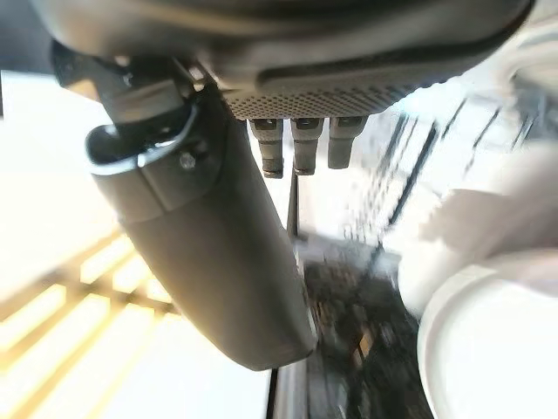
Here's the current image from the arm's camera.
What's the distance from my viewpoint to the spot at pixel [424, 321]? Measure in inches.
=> Maybe 10.1 inches.
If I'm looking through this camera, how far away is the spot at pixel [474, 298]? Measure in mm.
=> About 233 millimetres from the camera.
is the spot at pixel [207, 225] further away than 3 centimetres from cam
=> Yes
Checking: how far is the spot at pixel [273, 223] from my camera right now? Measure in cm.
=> 7.9 centimetres from the camera.
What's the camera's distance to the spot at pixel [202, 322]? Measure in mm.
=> Estimated at 78 millimetres.
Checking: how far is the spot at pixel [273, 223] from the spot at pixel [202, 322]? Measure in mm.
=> Approximately 36 millimetres.
